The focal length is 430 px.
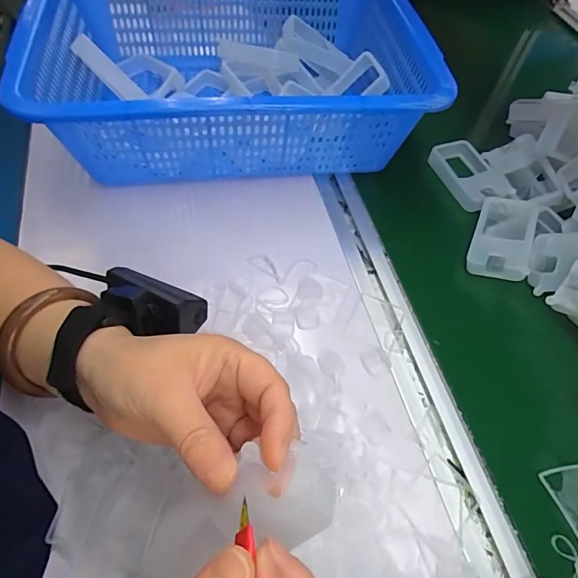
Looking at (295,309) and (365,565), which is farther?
(295,309)

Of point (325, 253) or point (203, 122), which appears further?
point (325, 253)

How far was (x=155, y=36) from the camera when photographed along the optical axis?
563mm

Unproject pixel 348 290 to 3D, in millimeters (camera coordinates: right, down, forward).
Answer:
(56, 1, 399)

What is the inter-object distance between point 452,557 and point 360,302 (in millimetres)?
202

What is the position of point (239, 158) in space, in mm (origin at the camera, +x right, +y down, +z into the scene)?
(-48, -130, 428)

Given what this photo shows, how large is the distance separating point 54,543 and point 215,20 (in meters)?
0.59

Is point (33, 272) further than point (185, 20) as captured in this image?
No

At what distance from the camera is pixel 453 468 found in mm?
320

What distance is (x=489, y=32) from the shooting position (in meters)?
0.85

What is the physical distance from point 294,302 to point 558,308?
0.24 m

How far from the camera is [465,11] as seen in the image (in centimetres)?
83.2

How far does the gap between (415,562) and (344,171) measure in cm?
36.6

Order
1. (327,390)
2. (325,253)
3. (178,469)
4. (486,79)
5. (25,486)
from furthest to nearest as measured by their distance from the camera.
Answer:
(486,79)
(325,253)
(327,390)
(178,469)
(25,486)

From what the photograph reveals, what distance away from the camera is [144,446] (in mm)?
300

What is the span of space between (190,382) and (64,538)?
0.16 metres

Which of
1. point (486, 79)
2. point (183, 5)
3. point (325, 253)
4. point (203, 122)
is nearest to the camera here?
point (203, 122)

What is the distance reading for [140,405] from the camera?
20.2 cm

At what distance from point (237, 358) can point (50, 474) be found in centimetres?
18.9

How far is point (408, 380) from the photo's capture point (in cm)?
35.8

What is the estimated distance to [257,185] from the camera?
0.47 metres

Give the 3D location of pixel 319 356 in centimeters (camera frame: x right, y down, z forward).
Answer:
(2.5, 5.6, 35.7)

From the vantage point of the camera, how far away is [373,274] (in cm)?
41.9
